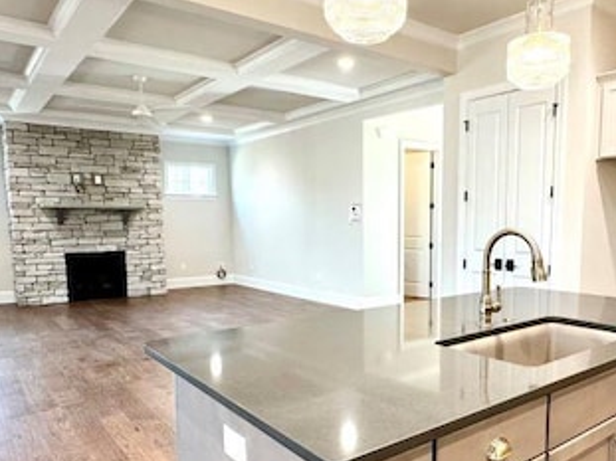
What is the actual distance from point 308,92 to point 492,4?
2.81 meters

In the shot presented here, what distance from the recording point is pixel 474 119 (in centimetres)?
456

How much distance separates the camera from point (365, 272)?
7.11 m

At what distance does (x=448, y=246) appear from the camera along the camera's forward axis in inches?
191

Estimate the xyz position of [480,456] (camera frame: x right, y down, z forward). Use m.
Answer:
(0.40, 0.52, 1.14)

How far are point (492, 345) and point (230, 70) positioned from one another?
452 cm

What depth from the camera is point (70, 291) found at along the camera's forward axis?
8668mm

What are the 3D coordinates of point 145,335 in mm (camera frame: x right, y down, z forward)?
(-1761, 1204, 6048)

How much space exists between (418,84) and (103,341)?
4432 mm

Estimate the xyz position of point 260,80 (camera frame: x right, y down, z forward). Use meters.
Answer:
(-0.45, -1.56, 5.91)

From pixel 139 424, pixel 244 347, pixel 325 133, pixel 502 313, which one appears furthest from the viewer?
pixel 325 133

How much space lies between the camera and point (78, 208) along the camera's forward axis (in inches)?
342

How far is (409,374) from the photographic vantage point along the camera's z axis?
1366mm

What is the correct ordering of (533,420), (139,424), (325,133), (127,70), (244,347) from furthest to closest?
(325,133) > (127,70) > (139,424) > (244,347) > (533,420)

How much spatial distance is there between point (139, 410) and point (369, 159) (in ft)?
14.7

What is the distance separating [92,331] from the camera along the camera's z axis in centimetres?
634

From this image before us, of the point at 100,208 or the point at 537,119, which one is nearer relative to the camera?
the point at 537,119

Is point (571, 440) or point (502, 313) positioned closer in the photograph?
point (571, 440)

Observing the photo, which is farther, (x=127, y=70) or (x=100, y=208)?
(x=100, y=208)

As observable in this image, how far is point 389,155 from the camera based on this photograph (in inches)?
285

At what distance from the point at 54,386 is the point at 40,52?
2947 millimetres

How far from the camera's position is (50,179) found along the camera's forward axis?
8508 millimetres

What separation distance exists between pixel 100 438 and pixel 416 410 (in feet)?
8.94
